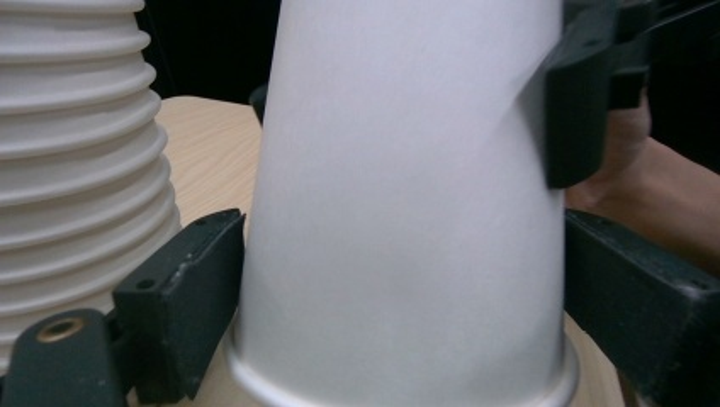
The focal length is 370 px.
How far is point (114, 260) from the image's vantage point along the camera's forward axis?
0.129 metres

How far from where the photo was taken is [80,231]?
0.115m

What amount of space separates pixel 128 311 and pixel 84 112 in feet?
0.244

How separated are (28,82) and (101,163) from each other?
0.092 feet

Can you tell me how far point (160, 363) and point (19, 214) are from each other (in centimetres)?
7.7

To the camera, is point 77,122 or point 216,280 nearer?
point 216,280

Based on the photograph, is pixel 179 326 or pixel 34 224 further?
pixel 34 224

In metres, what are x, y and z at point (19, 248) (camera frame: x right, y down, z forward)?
(-0.101, 0.013, 0.109)

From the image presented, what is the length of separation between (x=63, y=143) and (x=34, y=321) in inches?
2.46

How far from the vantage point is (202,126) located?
484 mm

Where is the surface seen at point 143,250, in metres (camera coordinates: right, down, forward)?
(-0.082, 0.018, 0.138)

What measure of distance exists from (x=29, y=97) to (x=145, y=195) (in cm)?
4.6

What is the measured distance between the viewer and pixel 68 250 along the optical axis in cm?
11.7

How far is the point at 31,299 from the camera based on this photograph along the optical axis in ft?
0.380

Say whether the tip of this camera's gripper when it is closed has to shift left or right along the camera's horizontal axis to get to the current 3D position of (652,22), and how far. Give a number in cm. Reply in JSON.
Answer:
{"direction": "right", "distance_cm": 6.8}

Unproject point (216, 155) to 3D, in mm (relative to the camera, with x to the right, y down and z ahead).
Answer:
(-157, -53, 403)

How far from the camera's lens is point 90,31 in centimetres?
10.4

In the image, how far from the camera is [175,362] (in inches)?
2.61

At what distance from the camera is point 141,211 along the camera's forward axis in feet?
0.441

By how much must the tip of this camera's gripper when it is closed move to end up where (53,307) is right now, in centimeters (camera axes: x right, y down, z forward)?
(-11.0, 2.7, 0.7)

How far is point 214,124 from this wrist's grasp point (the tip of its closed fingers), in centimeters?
44.2

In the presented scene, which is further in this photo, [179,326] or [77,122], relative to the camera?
[77,122]

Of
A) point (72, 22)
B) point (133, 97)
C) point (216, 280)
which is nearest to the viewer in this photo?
point (216, 280)

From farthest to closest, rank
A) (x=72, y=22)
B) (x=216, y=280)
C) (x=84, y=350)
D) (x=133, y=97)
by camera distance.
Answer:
(x=133, y=97) > (x=72, y=22) > (x=216, y=280) > (x=84, y=350)

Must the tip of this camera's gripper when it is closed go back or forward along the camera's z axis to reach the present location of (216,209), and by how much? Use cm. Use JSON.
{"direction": "forward", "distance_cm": 19.4}

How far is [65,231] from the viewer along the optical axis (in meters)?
0.112

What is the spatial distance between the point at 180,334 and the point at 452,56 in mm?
66
